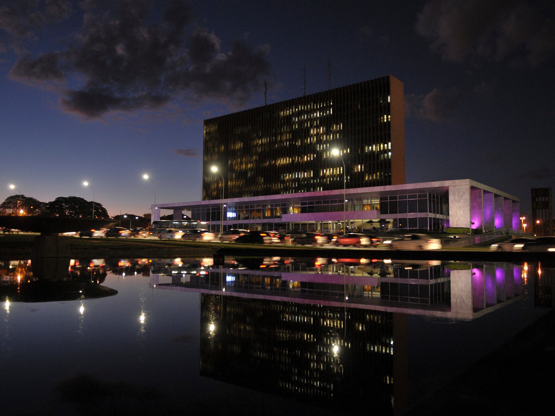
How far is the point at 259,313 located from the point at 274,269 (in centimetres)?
1002

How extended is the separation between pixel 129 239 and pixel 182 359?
47590mm

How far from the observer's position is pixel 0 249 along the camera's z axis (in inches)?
902

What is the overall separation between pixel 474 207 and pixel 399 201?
13.6m

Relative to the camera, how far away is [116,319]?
298 inches

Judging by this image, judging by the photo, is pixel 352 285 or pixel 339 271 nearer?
pixel 352 285

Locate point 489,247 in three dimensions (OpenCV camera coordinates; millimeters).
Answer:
(25616, 4811, 49613)

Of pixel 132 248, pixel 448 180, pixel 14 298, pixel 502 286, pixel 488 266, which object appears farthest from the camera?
pixel 448 180

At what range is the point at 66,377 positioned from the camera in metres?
4.52

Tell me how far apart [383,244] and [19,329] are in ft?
146

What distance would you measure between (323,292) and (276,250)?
17.4 meters

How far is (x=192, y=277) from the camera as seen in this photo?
14426 millimetres

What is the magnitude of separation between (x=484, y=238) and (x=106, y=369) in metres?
66.8

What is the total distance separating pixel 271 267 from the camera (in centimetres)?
1942

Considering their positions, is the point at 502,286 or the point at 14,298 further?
the point at 502,286

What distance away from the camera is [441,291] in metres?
11.6

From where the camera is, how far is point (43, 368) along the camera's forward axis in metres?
4.79

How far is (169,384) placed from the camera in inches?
171

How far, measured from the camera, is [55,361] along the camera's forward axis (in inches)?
200

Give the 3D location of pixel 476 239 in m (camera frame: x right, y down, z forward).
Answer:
(28.93, 4.52, 59.47)

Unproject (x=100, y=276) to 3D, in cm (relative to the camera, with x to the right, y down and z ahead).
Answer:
(-646, 248, 1498)

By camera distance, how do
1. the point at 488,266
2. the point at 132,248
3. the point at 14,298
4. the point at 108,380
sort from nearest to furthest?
the point at 108,380 < the point at 14,298 < the point at 488,266 < the point at 132,248

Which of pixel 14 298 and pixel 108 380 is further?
pixel 14 298
